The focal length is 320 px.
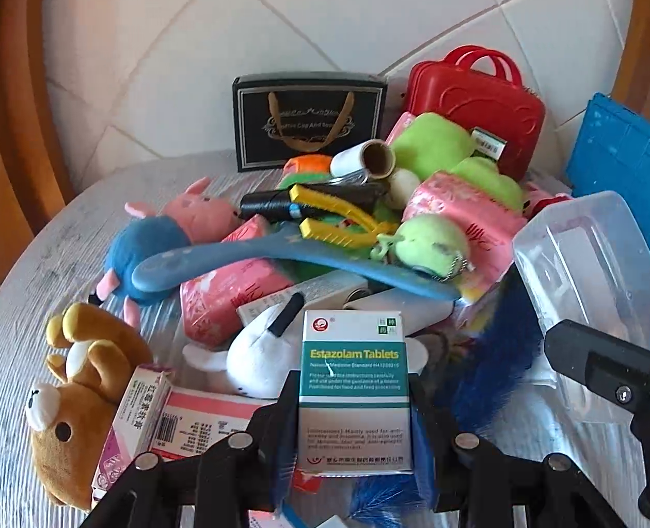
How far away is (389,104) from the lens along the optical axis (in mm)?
622

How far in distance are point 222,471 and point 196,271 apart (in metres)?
0.17

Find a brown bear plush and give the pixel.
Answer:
(73, 405)

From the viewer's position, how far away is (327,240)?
9.94 inches

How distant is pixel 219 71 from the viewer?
0.55 m

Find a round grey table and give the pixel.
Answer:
(42, 271)

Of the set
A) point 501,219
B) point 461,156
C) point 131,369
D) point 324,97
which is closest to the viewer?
point 131,369

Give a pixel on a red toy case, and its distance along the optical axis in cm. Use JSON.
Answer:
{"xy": [481, 101], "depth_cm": 48.8}

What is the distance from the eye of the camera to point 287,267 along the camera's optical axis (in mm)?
273

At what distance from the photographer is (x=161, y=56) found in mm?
493

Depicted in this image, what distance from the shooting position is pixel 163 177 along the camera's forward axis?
1.902 feet

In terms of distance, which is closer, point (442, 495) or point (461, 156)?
point (442, 495)

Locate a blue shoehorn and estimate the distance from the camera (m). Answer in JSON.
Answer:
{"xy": [270, 251], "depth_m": 0.253}

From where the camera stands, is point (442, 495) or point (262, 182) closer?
point (442, 495)

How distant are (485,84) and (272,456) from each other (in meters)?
0.65

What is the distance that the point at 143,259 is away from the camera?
295 millimetres

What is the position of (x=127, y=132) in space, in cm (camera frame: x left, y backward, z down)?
(46.0, -58.7, -31.5)

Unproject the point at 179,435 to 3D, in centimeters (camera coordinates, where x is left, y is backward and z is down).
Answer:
(10.0, -17.4, 11.1)

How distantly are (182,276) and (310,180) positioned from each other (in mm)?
225

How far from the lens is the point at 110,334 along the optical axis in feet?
0.66

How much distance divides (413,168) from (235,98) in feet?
1.10

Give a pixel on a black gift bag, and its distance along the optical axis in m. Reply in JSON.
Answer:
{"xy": [308, 119], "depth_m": 0.527}
